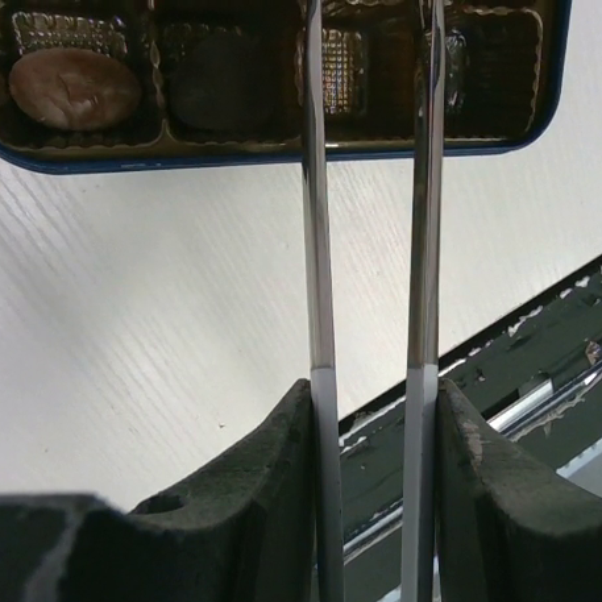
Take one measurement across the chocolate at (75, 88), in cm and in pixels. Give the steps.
Real size ≈ 2.4 cm
Edge pixels: (75, 49), (75, 131)
Size in pixels = 131 - 49 = 82 px
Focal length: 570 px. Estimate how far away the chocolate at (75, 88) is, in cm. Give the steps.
Depth = focal length * real size / size in pixels = 570 * 2.4 / 82 = 16.7 cm
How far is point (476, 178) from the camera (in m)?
0.266
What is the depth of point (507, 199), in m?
0.278
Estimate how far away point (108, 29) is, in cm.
17.1
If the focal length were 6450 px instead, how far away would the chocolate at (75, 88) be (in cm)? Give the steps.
Depth = focal length * real size / size in pixels = 6450 * 2.4 / 82 = 188.8 cm
